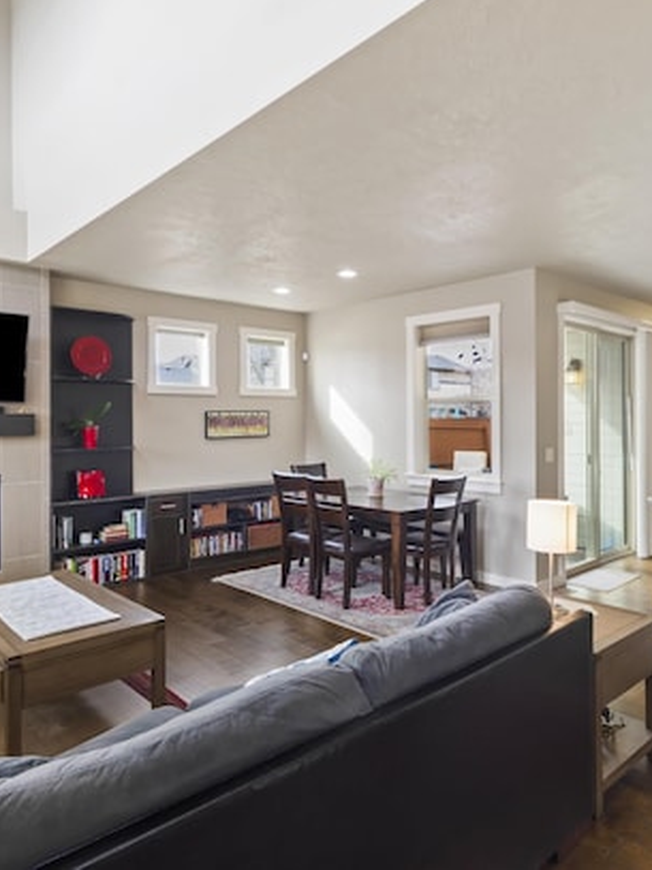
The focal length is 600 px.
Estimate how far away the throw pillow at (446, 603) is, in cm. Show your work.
Edge pixels: (414, 625), (478, 594)
Actual size ≈ 24.2 cm
Size in the image = √((478 − 414)² + (625 − 594)²) = 71 px
Depth = focal length × actual size / size in the image = 600 × 24.2 / 71 = 204.5 cm
